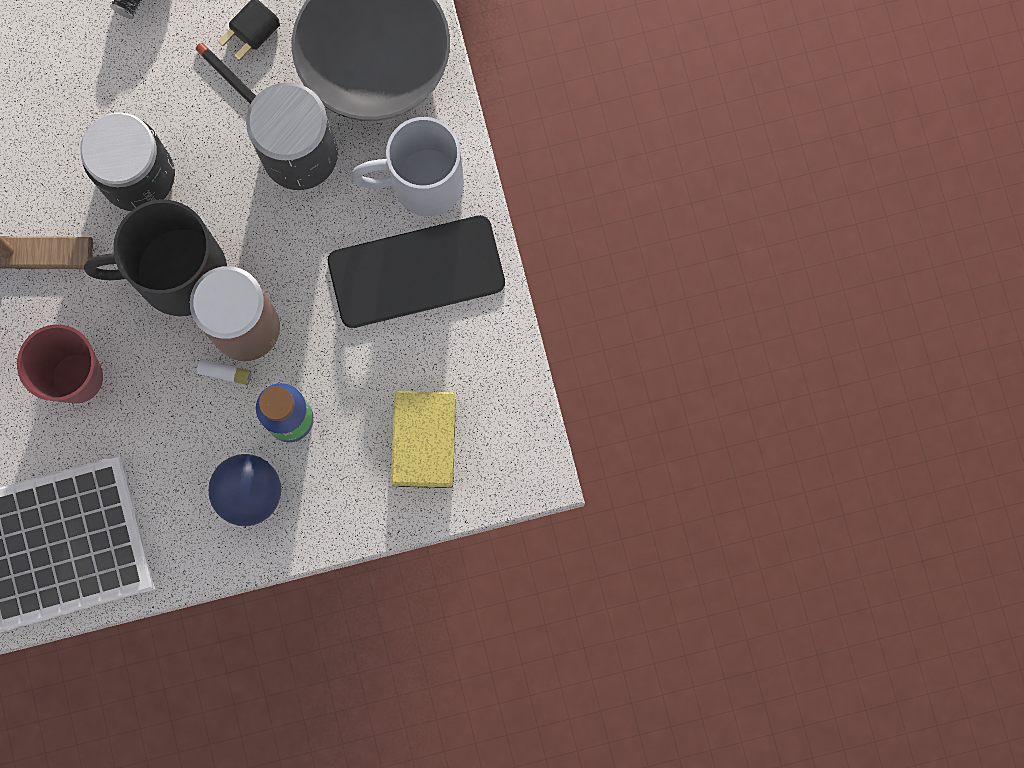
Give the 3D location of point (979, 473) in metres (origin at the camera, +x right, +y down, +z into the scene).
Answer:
(0.677, 0.130, 2.681)

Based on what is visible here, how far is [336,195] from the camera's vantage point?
1.79m

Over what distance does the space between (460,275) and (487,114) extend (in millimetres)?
1051

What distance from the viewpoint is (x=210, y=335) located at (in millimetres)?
1648

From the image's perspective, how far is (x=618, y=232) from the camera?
2744 millimetres

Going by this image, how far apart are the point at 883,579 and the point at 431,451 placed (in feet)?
3.73

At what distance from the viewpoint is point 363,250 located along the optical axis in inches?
69.76

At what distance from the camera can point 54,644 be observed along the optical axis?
2.65m

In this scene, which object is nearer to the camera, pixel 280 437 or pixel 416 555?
pixel 280 437

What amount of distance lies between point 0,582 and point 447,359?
46.3cm

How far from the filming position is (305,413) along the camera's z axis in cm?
169.1

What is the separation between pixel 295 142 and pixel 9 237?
0.31 meters

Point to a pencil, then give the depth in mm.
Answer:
(225,72), 1801 mm

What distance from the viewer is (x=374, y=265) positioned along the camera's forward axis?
176.9cm

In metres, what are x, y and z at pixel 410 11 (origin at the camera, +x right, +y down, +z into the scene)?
(-0.099, -0.362, 1.801)

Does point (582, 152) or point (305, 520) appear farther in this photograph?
point (582, 152)

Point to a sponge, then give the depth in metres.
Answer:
(423, 439), 1.725 metres

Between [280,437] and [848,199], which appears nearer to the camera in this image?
[280,437]

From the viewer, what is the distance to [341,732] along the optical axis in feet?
8.61
